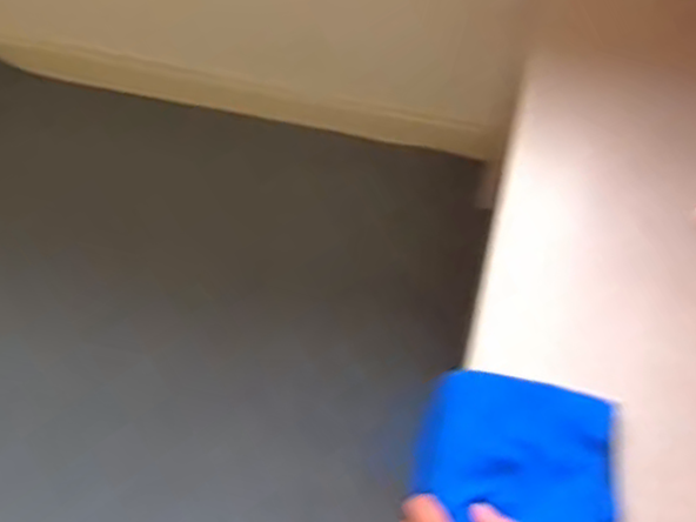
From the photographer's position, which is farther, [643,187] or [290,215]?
[290,215]

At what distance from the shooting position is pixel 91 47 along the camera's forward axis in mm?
1300

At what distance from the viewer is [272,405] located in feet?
3.846

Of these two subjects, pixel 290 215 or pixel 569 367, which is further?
pixel 290 215

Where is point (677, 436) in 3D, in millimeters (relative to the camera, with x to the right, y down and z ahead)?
(265, 141, 667)

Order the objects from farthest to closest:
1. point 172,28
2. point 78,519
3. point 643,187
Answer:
1. point 172,28
2. point 78,519
3. point 643,187

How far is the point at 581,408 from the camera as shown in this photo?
654 mm

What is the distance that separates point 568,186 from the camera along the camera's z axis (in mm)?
748

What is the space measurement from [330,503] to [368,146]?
507 millimetres

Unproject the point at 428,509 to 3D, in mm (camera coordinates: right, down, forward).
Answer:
(61, 187, 635)

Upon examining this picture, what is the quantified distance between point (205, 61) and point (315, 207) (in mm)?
296

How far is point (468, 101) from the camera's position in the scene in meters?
1.197

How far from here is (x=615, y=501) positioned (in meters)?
0.628

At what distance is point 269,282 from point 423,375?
0.258 m

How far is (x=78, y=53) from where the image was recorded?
1.312 m

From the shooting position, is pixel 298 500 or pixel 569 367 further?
pixel 298 500

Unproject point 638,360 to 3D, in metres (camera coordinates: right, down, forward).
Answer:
(0.244, 0.083, 0.695)

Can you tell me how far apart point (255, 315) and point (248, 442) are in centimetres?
17.6

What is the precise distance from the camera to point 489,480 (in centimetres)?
63.6

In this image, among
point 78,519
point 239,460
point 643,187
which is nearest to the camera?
point 643,187

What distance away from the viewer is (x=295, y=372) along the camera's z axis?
3.917ft

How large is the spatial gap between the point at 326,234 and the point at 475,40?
0.348 metres

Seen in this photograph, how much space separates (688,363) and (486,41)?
58.4 centimetres
